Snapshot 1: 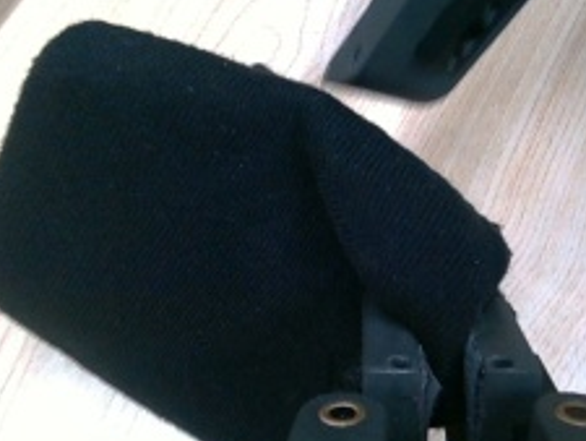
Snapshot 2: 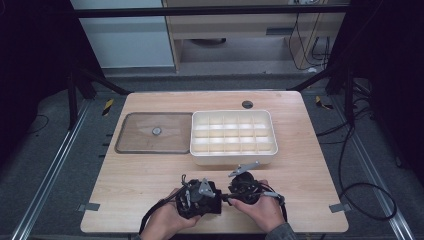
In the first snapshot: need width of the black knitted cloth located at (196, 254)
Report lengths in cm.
about 8.5 cm

